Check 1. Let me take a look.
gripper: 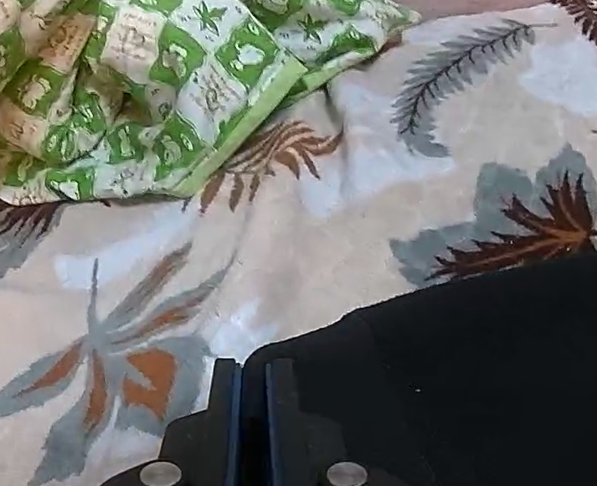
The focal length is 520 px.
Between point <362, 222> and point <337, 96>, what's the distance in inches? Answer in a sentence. Measured in 3D, the distance from point <362, 222> to point <337, 96> is 5.0 inches.
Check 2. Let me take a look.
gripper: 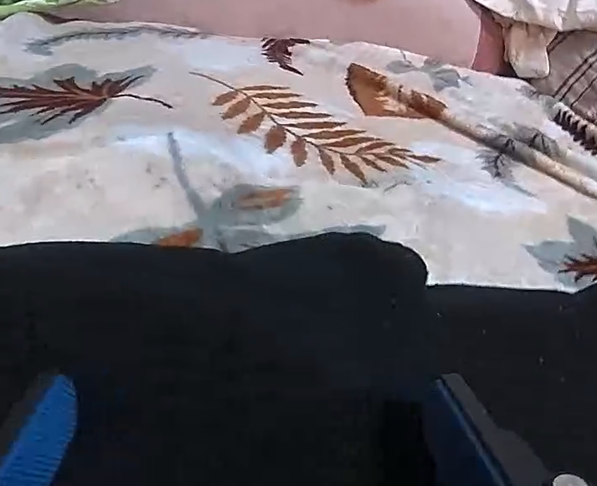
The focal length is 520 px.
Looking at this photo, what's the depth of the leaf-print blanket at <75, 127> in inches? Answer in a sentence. The estimated depth of the leaf-print blanket at <75, 127> from the camera is 9.9 inches.
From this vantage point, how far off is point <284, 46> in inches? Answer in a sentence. Point <284, 46> lies at roughly 20.5 inches from the camera.
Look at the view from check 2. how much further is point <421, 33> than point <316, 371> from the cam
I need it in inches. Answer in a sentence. With point <316, 371> set to zero depth, point <421, 33> sits at 22.5 inches.
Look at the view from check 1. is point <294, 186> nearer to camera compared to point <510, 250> No.
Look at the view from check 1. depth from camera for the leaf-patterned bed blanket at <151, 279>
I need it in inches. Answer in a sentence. The estimated depth of the leaf-patterned bed blanket at <151, 279> from the camera is 11.4 inches.
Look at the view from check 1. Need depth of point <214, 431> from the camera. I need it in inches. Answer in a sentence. Looking through the camera, point <214, 431> is about 3.6 inches away.
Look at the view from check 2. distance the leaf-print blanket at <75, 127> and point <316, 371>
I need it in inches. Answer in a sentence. Measured point to point, the leaf-print blanket at <75, 127> and point <316, 371> are 7.7 inches apart.
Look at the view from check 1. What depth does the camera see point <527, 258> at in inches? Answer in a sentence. Relative to the camera, point <527, 258> sits at a depth of 10.3 inches.
